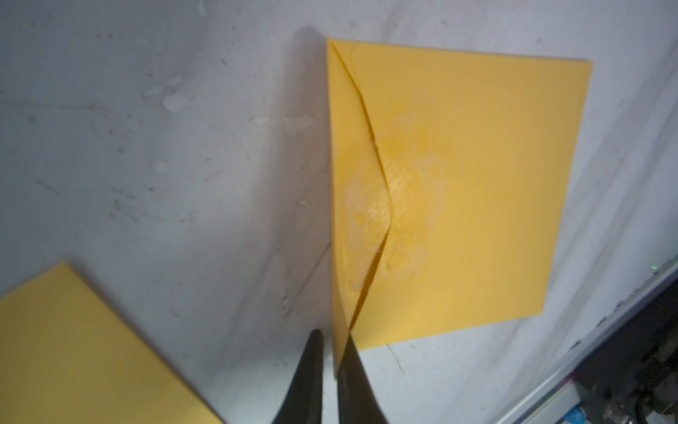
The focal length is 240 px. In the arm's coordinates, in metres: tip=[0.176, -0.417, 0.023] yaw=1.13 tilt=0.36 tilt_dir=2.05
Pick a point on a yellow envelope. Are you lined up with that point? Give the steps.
Yellow envelope: pixel (477, 184)
Spot straight below the gripper: (331, 337)
Error right in the image ≈ 0.060 m
Error up in the image ≈ 0.058 m
Image right, in the arm's axes = (cos(yaw), sin(yaw)) = (cos(1.13), sin(1.13)) = (0.427, 0.904)
Image up, in the arm's axes = (-sin(yaw), cos(yaw)) = (-0.904, 0.427)
Move = error right × image right + error up × image up = 0.060 × (0.427, 0.904) + 0.058 × (-0.904, 0.427) = (-0.027, 0.079) m
New position = tip + move = (0.176, -0.417) + (-0.027, 0.079) = (0.149, -0.338) m
Length of the move = √((-0.027)² + 0.079²) = 0.083 m
Lined up (within 0.02 m)? 0.083 ≥ 0.02, so no
